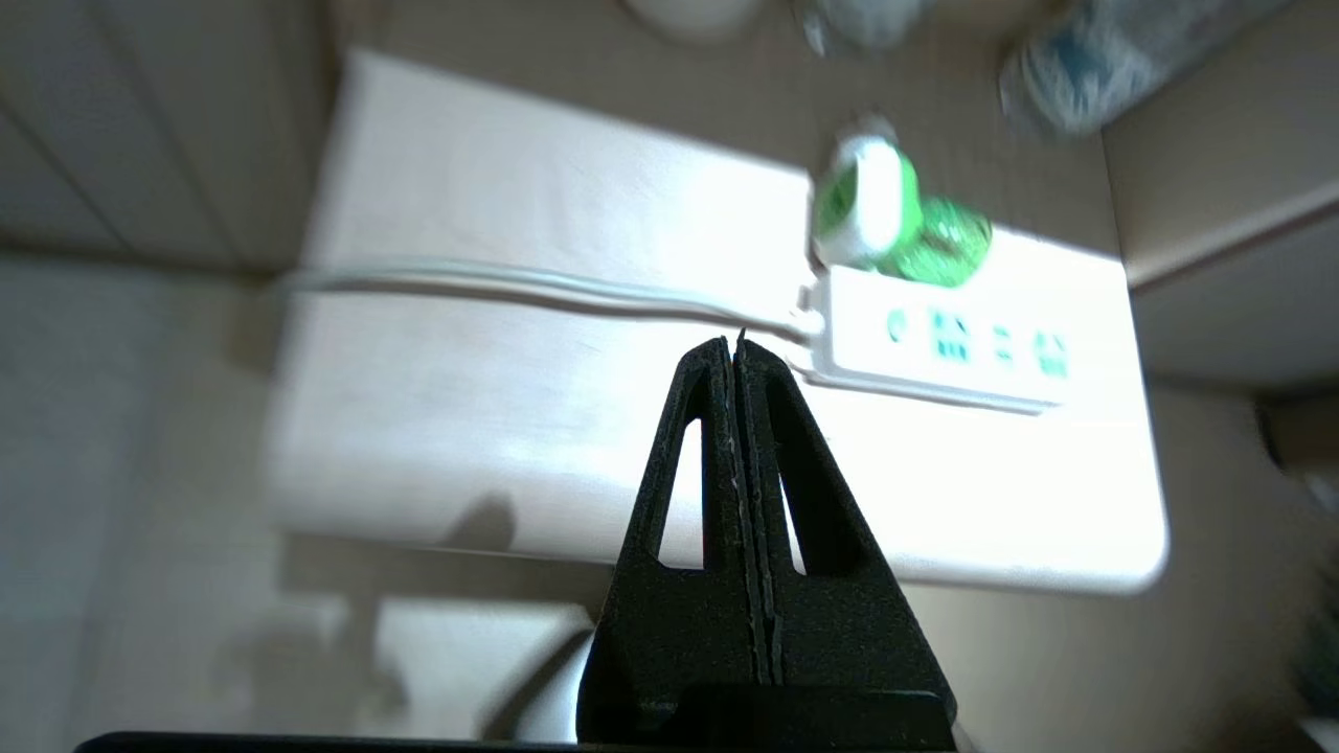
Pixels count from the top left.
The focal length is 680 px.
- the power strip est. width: 57 mm
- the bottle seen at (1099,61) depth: 394 mm
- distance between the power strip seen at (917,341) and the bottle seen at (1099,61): 220 mm
